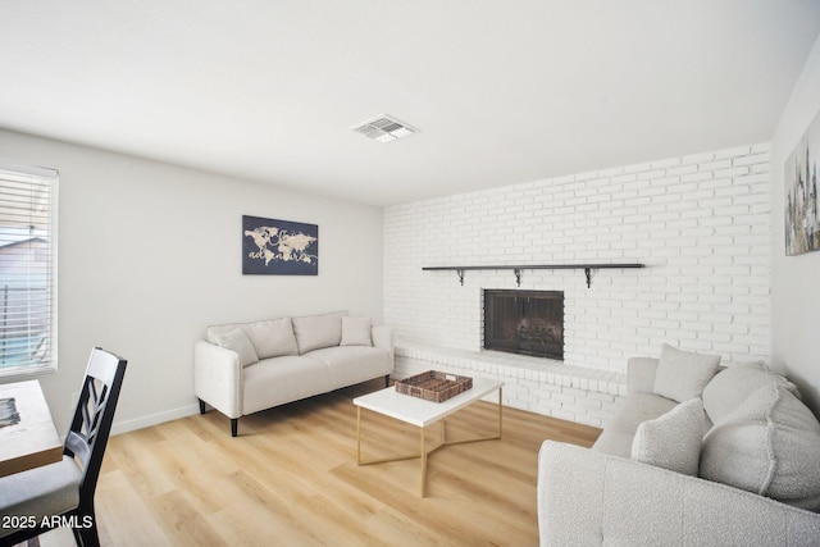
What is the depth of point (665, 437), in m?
1.256
